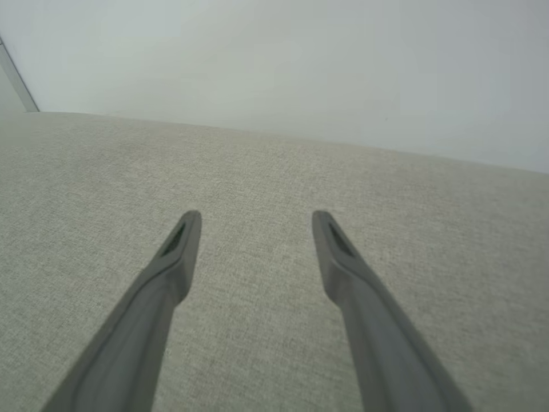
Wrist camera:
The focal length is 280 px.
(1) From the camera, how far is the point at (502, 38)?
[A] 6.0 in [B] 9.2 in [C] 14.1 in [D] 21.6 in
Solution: C
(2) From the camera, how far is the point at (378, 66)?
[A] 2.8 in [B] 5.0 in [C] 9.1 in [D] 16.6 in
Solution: D
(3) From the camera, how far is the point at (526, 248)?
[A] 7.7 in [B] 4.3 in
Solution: A
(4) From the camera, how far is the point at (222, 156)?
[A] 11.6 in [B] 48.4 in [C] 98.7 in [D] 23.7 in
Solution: A
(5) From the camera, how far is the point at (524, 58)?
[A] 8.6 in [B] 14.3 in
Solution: B
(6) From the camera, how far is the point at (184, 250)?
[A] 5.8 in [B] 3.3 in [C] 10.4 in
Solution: B
